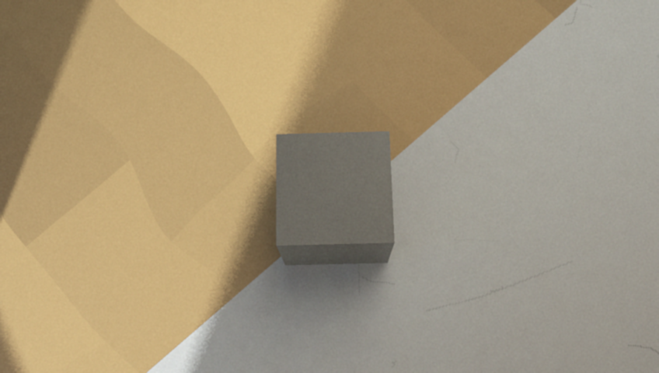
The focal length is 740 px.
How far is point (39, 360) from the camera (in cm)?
28.3
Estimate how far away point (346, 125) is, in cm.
30.7
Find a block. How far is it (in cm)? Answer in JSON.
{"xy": [334, 198], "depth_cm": 25.6}
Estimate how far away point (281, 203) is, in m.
0.256
